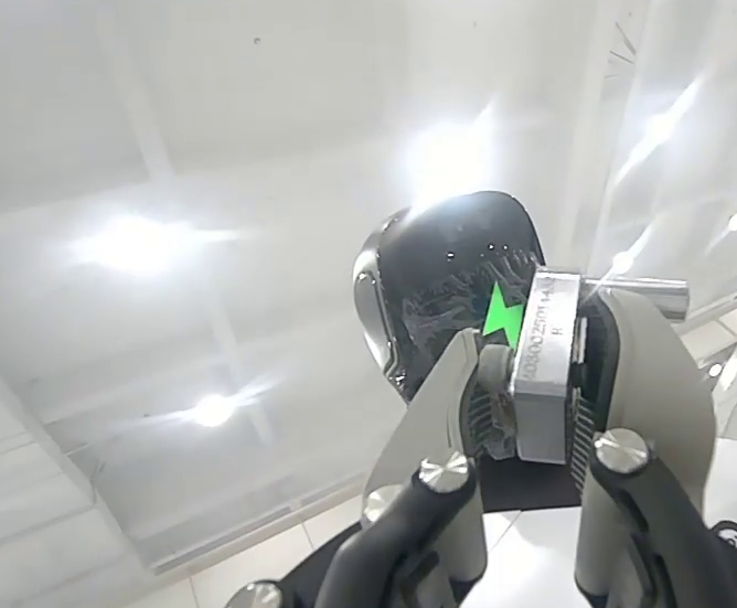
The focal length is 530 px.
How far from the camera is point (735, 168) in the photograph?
394.4 cm

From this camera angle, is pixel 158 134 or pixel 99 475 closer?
pixel 158 134

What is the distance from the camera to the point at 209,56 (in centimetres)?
288.9

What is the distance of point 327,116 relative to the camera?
3130 millimetres

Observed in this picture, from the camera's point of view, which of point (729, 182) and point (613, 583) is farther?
point (729, 182)

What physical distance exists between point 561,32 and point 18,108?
9.399 ft

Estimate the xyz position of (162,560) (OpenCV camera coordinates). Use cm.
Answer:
(-166.7, 212.3, 474.8)

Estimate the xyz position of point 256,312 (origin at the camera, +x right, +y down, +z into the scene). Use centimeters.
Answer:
(-67.1, 5.9, 371.5)

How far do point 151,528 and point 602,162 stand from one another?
447.7 centimetres

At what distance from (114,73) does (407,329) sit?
2945 millimetres

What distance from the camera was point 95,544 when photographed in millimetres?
4236

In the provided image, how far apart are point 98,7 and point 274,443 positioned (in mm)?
2954

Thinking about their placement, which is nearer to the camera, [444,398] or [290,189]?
[444,398]

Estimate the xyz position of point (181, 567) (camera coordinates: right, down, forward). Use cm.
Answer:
(-147.7, 213.3, 459.8)

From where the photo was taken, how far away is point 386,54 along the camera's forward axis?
2995mm

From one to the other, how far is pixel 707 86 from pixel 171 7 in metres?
3.447

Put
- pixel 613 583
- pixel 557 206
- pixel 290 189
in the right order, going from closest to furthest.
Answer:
pixel 613 583, pixel 290 189, pixel 557 206

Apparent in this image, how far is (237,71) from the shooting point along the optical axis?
9.641 ft

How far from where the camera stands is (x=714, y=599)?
5.6 centimetres

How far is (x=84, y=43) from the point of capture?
9.145 feet

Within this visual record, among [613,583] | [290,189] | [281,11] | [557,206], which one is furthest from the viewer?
[557,206]

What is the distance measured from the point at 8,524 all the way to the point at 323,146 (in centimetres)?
327.8

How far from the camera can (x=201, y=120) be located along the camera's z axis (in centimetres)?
304.8
